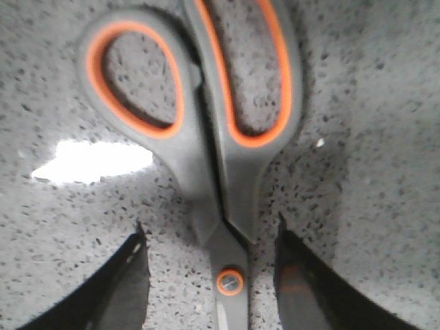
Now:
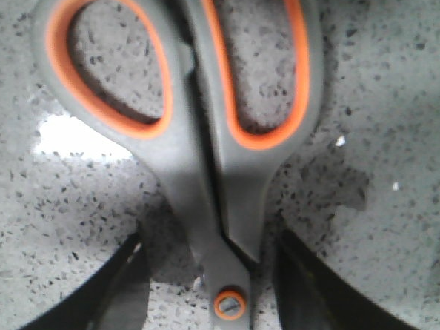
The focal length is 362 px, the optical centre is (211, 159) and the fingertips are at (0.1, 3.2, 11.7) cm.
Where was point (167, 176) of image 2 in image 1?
[178, 170]
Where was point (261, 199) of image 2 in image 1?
[256, 190]
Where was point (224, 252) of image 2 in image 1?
[225, 235]
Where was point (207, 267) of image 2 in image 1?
[210, 249]
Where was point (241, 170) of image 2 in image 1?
[239, 165]
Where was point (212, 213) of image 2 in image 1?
[215, 202]
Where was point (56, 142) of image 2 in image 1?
[88, 143]
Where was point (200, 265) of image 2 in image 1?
[204, 248]
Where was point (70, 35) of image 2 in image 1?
[104, 59]
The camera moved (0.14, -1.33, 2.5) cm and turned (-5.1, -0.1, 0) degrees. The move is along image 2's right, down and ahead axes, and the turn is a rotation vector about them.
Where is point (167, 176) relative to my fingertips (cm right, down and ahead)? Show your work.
In image 1: (178, 170)
Lens distortion: small
Corrected for the turn = (178, 170) rotated by (5.1, 0.1, 0) degrees = (179, 138)
Disparity in y = 138 - 176 = -38 px
Pixels from centre = 138 - 159 = -21 px
Depth = (focal length * move down - pixels from centre * move ahead) / disparity = (362 * (-1.33) - (-21) * 2.5) / (-38) = (-481.46 - (-52.5)) / (-38) = -428.96 / (-38) = 11.3 cm
Right of the camera = (x - centre x) * depth / focal length = (167 - 211) * 11.3 / 362 = -1.4 cm
Down from the camera = (y - centre y) * depth / focal length = (176 - 159) * 11.3 / 362 = 0.5 cm
Offset = (right, down, depth) - fingertips = (-1.4, 0.5, 11.3) - (0.1, 3.2, 11.7) = (-1.5, -2.7, -0.4) cm
Is that point where the fingertips would close? no
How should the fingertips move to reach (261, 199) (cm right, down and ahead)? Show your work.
In image 1: (256, 190)
Lens distortion: small
Corrected for the turn = (256, 190) rotated by (5.1, 0.1, 0) degrees = (256, 158)
Disparity in y = 158 - 199 = -41 px
Pixels from centre = 158 - 159 = -1 px
Depth = (focal length * move down - pixels from centre * move ahead) / disparity = (362 * (-1.33) - (-1) * 2.5) / (-41) = (-481.46 - (-2.5)) / (-41) = -478.96 / (-41) = 11.7 cm
Right of the camera = (x - centre x) * depth / focal length = (261 - 211) * 11.7 / 362 = 1.6 cm
Down from the camera = (y - centre y) * depth / focal length = (199 - 159) * 11.7 / 362 = 1.3 cm
Offset = (right, down, depth) - fingertips = (1.6, 1.3, 11.7) - (0.1, 3.2, 11.7) = (1.5, -1.9, 0.0) cm
Is that point where the fingertips would close? maybe
